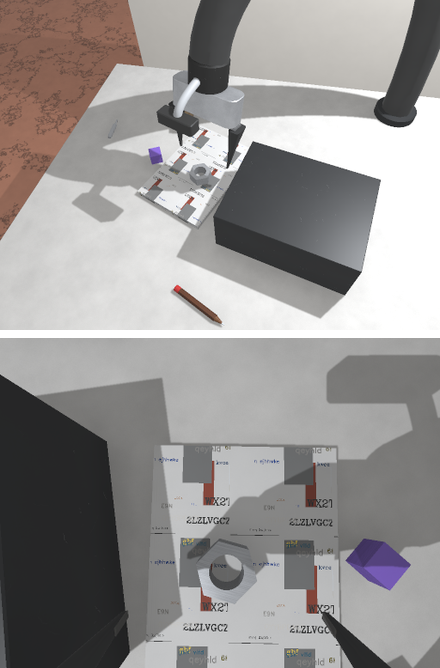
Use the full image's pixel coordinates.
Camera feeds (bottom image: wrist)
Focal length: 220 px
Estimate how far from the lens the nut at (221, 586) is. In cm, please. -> 16.2
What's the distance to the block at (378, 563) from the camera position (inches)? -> 6.3
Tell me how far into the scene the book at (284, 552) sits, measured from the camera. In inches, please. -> 6.9
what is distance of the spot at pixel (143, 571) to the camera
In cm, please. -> 18.9
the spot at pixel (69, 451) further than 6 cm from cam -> yes
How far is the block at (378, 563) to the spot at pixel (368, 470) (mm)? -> 78
